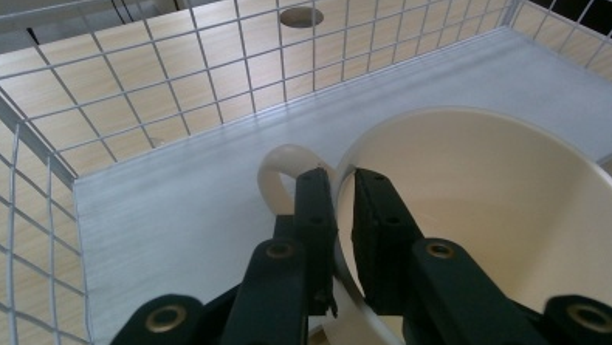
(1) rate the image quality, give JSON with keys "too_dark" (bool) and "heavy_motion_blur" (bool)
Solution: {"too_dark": false, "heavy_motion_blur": false}
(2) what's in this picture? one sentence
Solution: A black gripper has its fingers on either side of the rim of a cream cup with a handle, over a white wire basket with a pale flat liner, with a light wood surface behind it.
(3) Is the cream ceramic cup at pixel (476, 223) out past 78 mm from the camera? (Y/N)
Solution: Y.
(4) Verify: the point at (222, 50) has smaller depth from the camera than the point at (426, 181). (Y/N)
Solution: N.
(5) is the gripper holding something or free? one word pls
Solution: Holding
